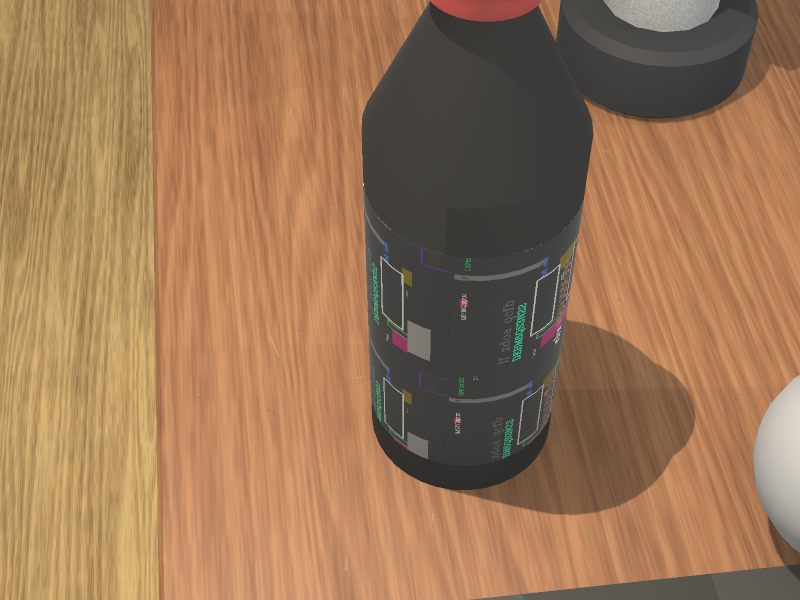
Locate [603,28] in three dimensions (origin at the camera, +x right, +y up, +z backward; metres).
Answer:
(0.084, 0.112, -0.516)

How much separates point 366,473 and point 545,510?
0.060 meters

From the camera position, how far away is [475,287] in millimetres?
337

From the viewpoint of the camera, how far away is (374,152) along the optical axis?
0.324 metres

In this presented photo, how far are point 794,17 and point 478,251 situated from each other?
320 mm

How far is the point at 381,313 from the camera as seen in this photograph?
36.7cm

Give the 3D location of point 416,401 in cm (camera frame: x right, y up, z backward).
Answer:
(0.5, -3.1, -38.4)

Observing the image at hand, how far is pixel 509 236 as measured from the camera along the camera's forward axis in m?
0.323

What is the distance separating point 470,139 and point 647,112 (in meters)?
0.239

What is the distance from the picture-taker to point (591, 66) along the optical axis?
52.3 centimetres

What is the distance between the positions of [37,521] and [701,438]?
115.6cm

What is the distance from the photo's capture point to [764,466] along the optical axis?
1.225 ft

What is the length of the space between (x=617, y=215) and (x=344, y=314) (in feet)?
0.386

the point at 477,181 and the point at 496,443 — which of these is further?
the point at 496,443

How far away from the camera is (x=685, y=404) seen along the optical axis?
1.432 feet

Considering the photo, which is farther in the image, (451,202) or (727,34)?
(727,34)

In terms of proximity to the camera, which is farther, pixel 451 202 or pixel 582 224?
pixel 582 224

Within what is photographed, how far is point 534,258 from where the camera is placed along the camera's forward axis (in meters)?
0.334

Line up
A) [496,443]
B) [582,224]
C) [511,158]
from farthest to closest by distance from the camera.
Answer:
1. [582,224]
2. [496,443]
3. [511,158]

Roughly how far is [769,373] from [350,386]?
148 mm

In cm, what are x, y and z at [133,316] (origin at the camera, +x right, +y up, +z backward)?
(-34.7, -2.1, -163.7)

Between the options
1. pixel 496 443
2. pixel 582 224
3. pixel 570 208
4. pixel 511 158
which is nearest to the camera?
pixel 511 158

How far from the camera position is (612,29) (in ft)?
1.692
